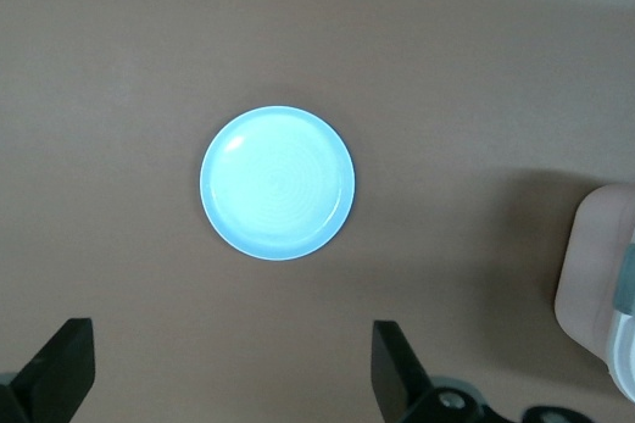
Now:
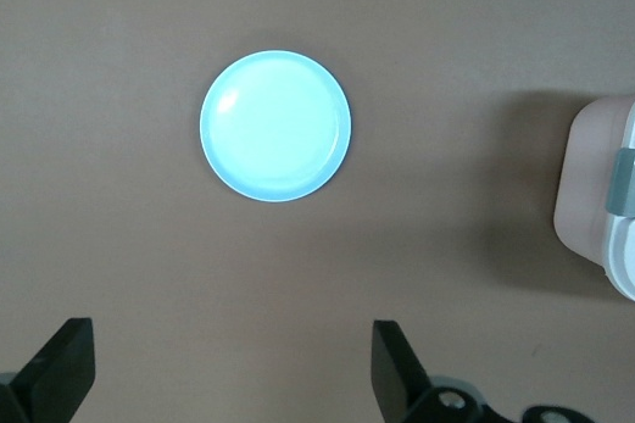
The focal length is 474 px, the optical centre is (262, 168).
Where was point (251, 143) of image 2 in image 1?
[251, 196]
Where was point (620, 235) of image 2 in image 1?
[627, 335]
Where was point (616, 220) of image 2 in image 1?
[622, 317]
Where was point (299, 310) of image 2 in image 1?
[284, 374]
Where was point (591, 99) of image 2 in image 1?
[599, 184]
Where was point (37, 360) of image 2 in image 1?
on the gripper
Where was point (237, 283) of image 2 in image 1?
[222, 340]
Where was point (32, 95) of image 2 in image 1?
[33, 127]
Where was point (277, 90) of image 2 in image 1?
[282, 146]
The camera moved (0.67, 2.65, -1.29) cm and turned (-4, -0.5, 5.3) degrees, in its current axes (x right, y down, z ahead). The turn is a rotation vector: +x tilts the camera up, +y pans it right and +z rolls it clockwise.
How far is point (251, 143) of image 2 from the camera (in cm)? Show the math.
In image 1: (251, 196)
Lens distortion: small
With the camera's turn undone = (251, 196) rotated by (4, 0.5, -5.3) degrees = (256, 164)
Parallax in y = 164 - 143 = 21 px
Pixels from centre = 164 - 168 = -4 px
Depth = (focal length * move down - pixels from centre * move ahead) / parallax = (474 * 2.65 - (-4) * (-1.29)) / 21 = (1256.1 - 5.16) / 21 = 1250.94 / 21 = 59.6 cm
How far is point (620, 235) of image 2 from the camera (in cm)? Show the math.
In image 1: (627, 335)
Lens distortion: small
With the camera's turn undone = (627, 335) rotated by (4, 0.5, -5.3) degrees = (639, 266)
Parallax in y = 266 - 235 = 31 px
Pixels from centre = 266 - 168 = 98 px
Depth = (focal length * move down - pixels from centre * move ahead) / parallax = (474 * 2.65 - 98 * (-1.29)) / 31 = (1256.1 - (-126.42)) / 31 = 1382.52 / 31 = 44.6 cm
